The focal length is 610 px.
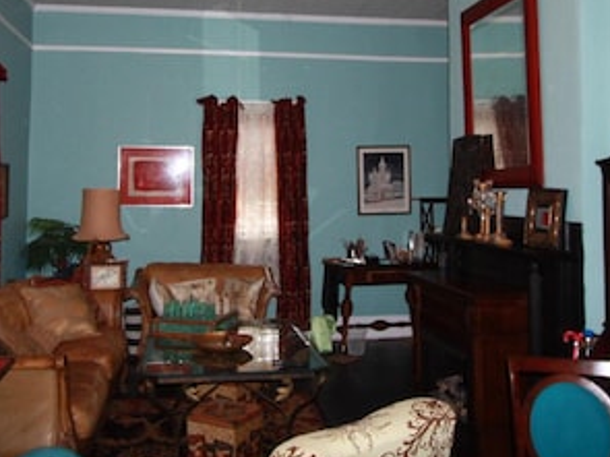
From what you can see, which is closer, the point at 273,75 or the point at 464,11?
the point at 464,11

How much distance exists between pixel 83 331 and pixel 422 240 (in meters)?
3.74

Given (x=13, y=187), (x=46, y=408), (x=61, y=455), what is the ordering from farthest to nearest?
(x=13, y=187)
(x=46, y=408)
(x=61, y=455)

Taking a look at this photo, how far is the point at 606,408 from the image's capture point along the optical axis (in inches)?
96.1

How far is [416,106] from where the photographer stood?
7.23 m

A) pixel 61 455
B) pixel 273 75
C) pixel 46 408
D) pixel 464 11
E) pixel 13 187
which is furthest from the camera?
pixel 273 75

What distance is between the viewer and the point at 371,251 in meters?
7.18

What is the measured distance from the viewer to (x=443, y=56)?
23.8 feet

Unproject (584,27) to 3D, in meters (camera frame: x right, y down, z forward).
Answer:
(1.47, -1.07, 3.25)

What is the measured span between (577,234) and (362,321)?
3996 millimetres

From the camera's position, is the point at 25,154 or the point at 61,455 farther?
the point at 25,154

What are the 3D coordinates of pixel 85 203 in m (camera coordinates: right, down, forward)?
(-2.03, -0.24, 5.52)

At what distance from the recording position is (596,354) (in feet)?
10.3

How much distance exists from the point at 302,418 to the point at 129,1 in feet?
14.8

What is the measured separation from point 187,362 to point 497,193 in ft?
7.42

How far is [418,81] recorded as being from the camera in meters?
7.22

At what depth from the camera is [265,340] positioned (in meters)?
4.34

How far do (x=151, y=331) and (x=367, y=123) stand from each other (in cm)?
371

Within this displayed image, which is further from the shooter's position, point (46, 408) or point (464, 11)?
point (464, 11)

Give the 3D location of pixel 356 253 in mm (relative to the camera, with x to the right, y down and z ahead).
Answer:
(529, 238, 6650)

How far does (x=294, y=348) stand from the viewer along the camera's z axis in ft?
13.8

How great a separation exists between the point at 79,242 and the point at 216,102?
6.73 ft

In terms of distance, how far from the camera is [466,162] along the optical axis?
14.5 feet
